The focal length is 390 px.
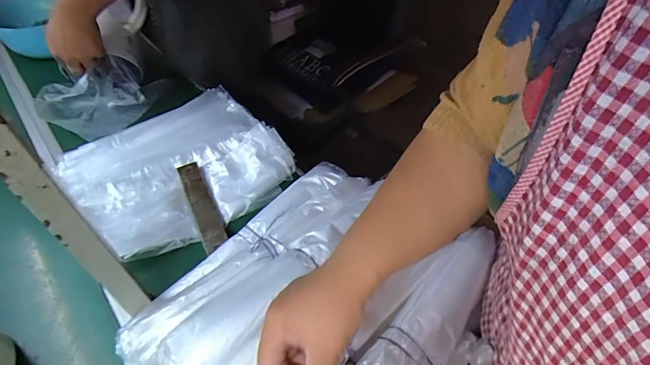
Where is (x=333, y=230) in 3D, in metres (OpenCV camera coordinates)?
(0.011, 0.065, 0.526)

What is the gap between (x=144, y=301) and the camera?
527mm

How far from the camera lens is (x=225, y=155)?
0.733 m

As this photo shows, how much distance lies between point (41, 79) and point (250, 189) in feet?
2.776

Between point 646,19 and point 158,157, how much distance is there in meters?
0.764

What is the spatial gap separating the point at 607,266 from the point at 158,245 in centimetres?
58.9

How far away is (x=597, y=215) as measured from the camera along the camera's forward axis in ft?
0.657

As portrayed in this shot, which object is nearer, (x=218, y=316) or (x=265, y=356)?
(x=265, y=356)

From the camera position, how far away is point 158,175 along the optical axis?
2.423 feet

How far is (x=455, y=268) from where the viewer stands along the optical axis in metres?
0.478

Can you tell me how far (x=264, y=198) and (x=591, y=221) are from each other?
1.782 feet

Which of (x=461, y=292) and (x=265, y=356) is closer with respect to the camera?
(x=265, y=356)

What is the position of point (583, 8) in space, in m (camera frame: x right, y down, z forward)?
(0.126, -0.085, 0.191)

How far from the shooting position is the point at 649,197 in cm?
17.7

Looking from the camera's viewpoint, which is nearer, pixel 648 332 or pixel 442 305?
pixel 648 332

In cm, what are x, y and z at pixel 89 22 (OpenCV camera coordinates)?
(-44.8, -30.4, 74.5)

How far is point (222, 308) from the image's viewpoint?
1.498 ft

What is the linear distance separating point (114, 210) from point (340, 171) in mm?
382

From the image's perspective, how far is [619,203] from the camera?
189 millimetres

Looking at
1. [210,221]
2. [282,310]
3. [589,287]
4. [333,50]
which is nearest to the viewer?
[589,287]

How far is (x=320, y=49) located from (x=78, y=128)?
857 mm

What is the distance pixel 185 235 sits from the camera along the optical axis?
0.642 metres

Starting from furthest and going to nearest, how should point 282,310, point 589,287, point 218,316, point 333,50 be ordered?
point 333,50 > point 218,316 > point 282,310 > point 589,287
